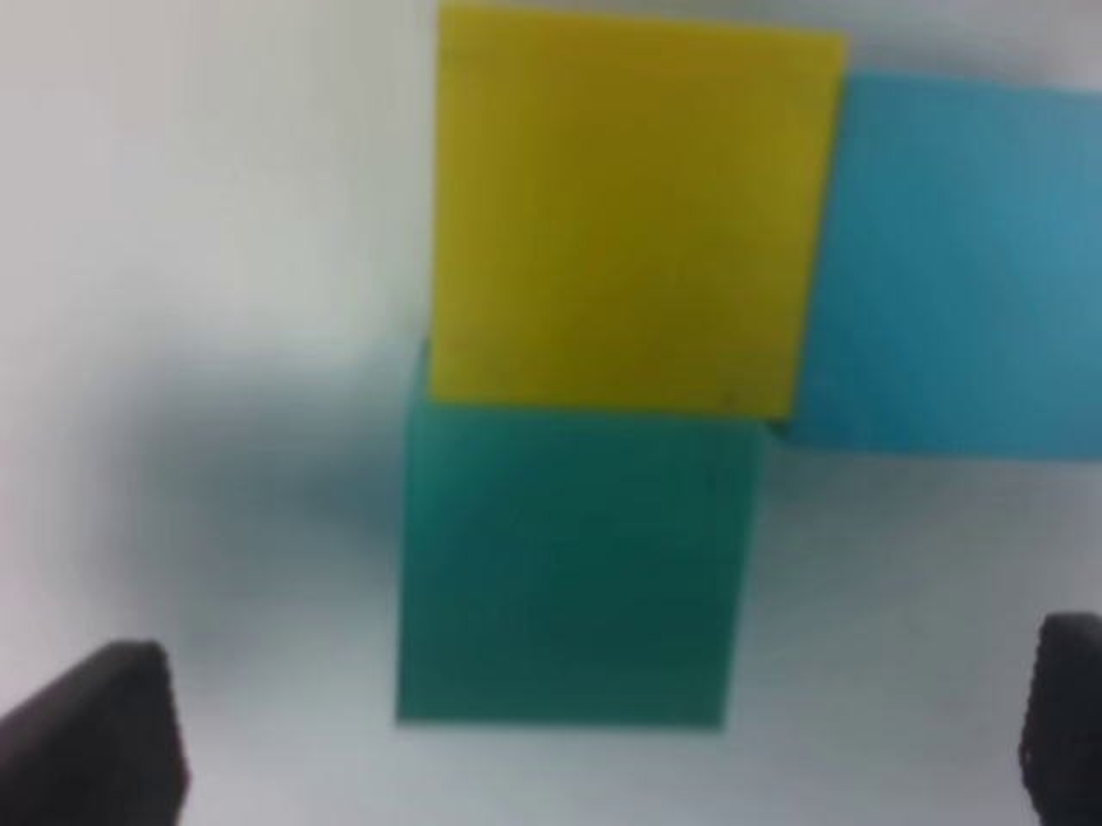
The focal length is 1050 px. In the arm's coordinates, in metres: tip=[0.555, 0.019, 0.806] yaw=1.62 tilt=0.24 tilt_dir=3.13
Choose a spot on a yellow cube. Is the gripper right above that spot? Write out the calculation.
Yellow cube: pixel (629, 209)
Where the gripper would land: (573, 656)
Offset right in the picture ≈ 0.006 m
Offset up in the picture ≈ 0.053 m
Picture right, in the arm's axes = (cos(yaw), sin(yaw)) = (cos(1.62), sin(1.62)) = (-0.049, 0.999)
Picture up, in the arm's axes = (-sin(yaw), cos(yaw)) = (-0.999, -0.049)
Move = offset right · picture right + offset up · picture up = 0.006 · (-0.049, 0.999) + 0.053 · (-0.999, -0.049) = (-0.053, 0.003) m
Goal = tip + move = (0.555, 0.019) + (-0.053, 0.003) = (0.502, 0.022) m
Distance to move = √((-0.053)² + 0.003²) = 0.053 m
Lined up (within 0.02 m)? 0.053 ≥ 0.02, so no
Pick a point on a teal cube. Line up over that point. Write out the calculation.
Teal cube: pixel (577, 560)
Where the gripper would land: (573, 656)
Offset right in the picture ≈ 0.001 m
Offset up in the picture ≈ 0.012 m
Picture right, in the arm's axes = (cos(yaw), sin(yaw)) = (cos(1.62), sin(1.62)) = (-0.049, 0.999)
Picture up, in the arm's axes = (-sin(yaw), cos(yaw)) = (-0.999, -0.049)
Move = offset right · picture right + offset up · picture up = 0.001 · (-0.049, 0.999) + 0.012 · (-0.999, -0.049) = (-0.012, 0.000) m
Goal = tip + move = (0.555, 0.019) + (-0.012, 0.000) = (0.543, 0.019) m
Distance to move = √((-0.012)² + 0.000²) = 0.012 m
Already lined up (within 0.02 m)? 0.012 < 0.02, so yes
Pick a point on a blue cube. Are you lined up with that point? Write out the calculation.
Blue cube: pixel (954, 258)
Where the gripper would land: (573, 656)
Offset right in the picture ≈ 0.043 m
Offset up in the picture ≈ 0.048 m
Picture right, in the arm's axes = (cos(yaw), sin(yaw)) = (cos(1.62), sin(1.62)) = (-0.049, 0.999)
Picture up, in the arm's axes = (-sin(yaw), cos(yaw)) = (-0.999, -0.049)
Move = offset right · picture right + offset up · picture up = 0.043 · (-0.049, 0.999) + 0.048 · (-0.999, -0.049) = (-0.050, 0.041) m
Goal = tip + move = (0.555, 0.019) + (-0.050, 0.041) = (0.505, 0.060) m
Distance to move = √((-0.050)² + 0.041²) = 0.065 m
Lined up (within 0.02 m)? 0.065 ≥ 0.02, so no
